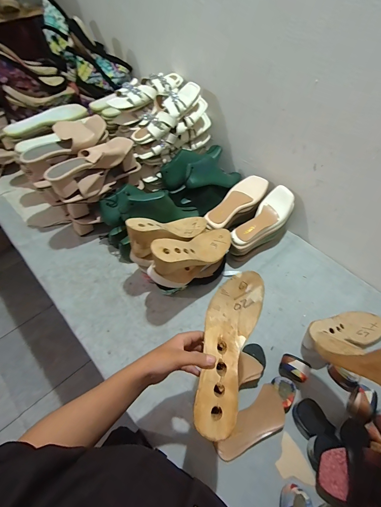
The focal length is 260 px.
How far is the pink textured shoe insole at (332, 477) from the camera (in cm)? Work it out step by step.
Edge pixels: (334, 448), (334, 506)
True span ≈ 10.7 cm
Apparent span = 506 - 448 = 58 px
Distance = focal length × true span / apparent span = 260 × 10.7 / 58 = 48.0 cm
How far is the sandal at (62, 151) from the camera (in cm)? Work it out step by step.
Edge pixels: (22, 169), (101, 118)
True span ≈ 25.5 cm
Apparent span = √((101 - 22)² + (169 - 118)²) = 94 px
Distance = focal length × true span / apparent span = 260 × 25.5 / 94 = 70.5 cm
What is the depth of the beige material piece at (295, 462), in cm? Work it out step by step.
Edge pixels: (282, 436), (314, 486)
True span ≈ 11.7 cm
Apparent span = √((314 - 282)² + (486 - 436)²) = 59 px
Distance = focal length × true span / apparent span = 260 × 11.7 / 59 = 51.6 cm
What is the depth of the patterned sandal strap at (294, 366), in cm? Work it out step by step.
Edge pixels: (280, 362), (309, 375)
True span ≈ 7.2 cm
Apparent span = √((309 - 280)² + (375 - 362)²) = 32 px
Distance = focal length × true span / apparent span = 260 × 7.2 / 32 = 58.5 cm
